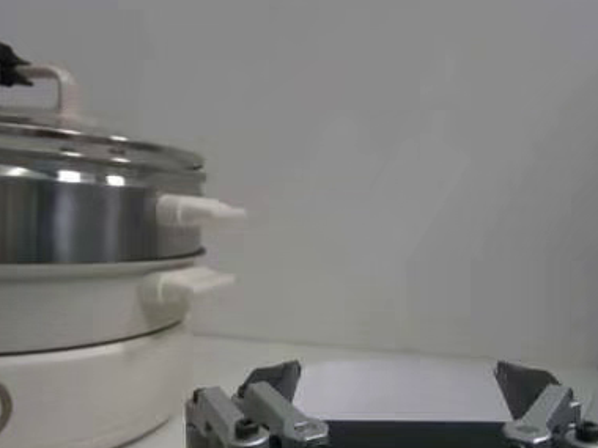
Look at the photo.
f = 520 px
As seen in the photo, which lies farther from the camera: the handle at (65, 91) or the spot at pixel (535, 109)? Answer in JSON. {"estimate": "spot at pixel (535, 109)"}
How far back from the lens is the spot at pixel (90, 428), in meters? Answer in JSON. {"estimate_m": 0.384}
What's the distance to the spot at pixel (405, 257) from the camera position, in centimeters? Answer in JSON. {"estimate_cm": 71.6}
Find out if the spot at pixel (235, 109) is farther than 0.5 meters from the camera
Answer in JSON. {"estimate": true}
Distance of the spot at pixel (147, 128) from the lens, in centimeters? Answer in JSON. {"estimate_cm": 77.4}
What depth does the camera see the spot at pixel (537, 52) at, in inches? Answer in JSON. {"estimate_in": 26.5}
